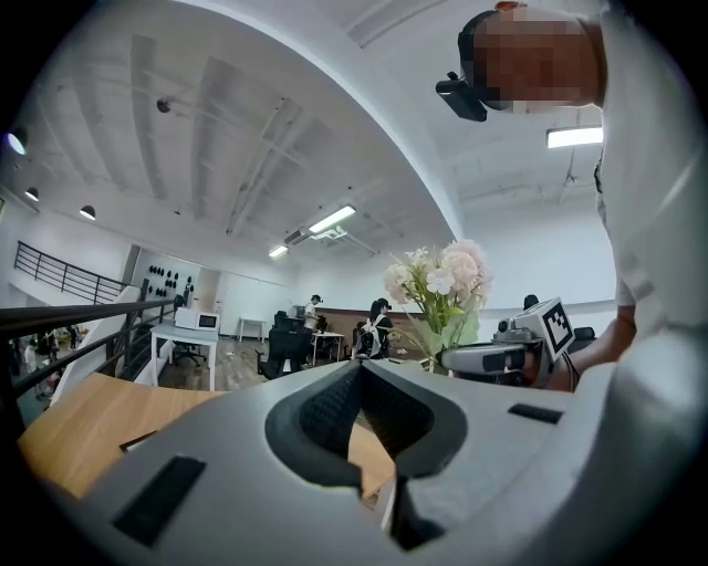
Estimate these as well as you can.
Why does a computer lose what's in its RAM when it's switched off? Ordinary RAM is volatile, so it needs constant power to hold its data.
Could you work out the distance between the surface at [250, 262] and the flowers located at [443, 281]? ~610 cm.
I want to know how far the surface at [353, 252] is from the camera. ~433 cm.
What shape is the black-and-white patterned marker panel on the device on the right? Square
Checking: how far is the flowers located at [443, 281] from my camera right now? ~15 cm.
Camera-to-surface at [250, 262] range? ~504 cm.
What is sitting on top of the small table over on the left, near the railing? A white microwave
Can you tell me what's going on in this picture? A fisheye view over a gripper shows a person in a white top beside a wooden table in a large white-walled room, with a bouquet and other people working in the background.
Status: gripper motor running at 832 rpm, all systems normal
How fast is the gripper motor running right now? The gripper motor is running at 832 rpm.
